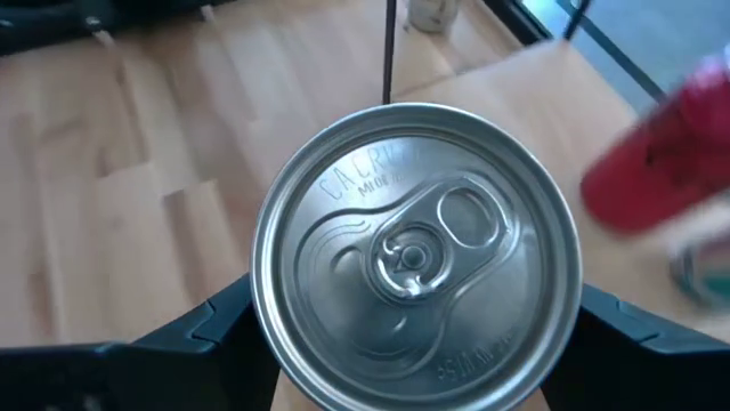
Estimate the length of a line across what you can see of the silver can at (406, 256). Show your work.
Physical size ~ 5.8 cm
Endpoints: (252, 256), (578, 256)
Apparent size = 578 - 252 = 326 px
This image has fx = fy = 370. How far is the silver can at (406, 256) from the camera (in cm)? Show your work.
Depth = focal length * physical size / apparent size = 370 * 5.8 / 326 = 6.6 cm
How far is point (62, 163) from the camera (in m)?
0.322
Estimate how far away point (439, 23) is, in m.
0.410
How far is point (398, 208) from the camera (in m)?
0.069
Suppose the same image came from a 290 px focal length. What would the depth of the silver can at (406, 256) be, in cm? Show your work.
Depth = focal length * physical size / apparent size = 290 * 5.8 / 326 = 5.2 cm
